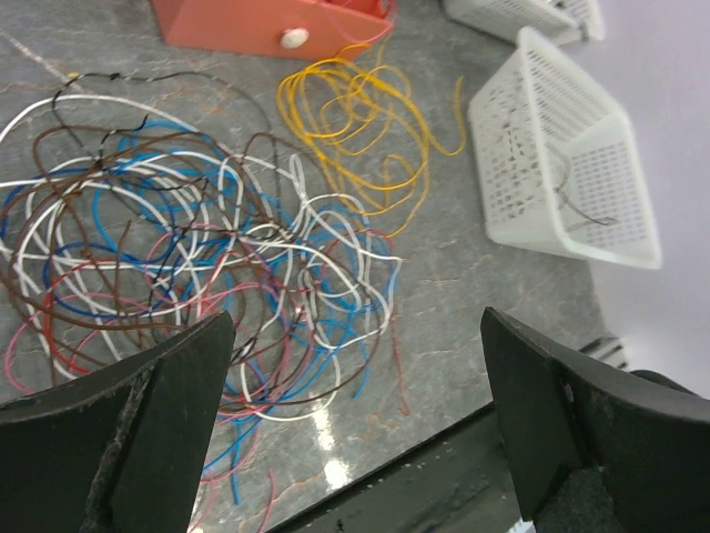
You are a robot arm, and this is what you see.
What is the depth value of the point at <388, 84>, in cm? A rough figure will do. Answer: 47 cm
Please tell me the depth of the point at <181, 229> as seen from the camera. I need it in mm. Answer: 282 mm
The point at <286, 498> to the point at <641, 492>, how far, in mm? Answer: 278 mm
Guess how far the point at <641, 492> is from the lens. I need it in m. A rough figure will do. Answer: 0.07 m
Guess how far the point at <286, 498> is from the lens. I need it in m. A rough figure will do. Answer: 0.30 m
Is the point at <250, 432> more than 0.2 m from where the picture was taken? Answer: Yes
